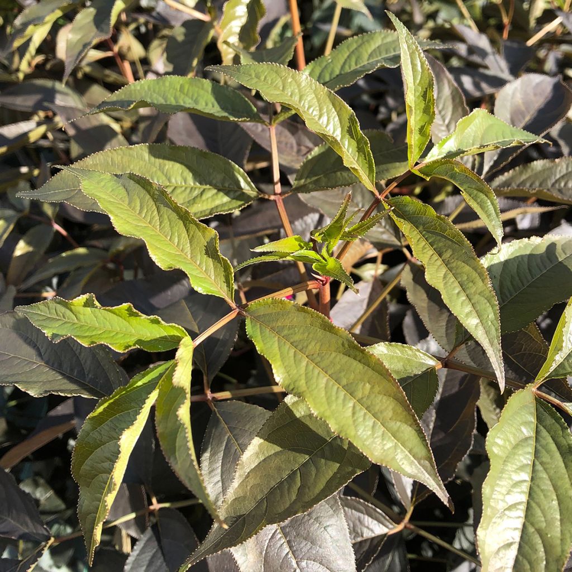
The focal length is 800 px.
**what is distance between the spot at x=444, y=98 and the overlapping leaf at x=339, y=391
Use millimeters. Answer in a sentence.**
The spot at x=444, y=98 and the overlapping leaf at x=339, y=391 sit about 210 millimeters from each other.

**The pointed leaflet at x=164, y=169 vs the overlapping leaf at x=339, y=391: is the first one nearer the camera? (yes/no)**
No

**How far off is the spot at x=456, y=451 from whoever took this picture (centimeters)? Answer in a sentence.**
From where the picture was taken, the spot at x=456, y=451 is about 38 centimeters away.

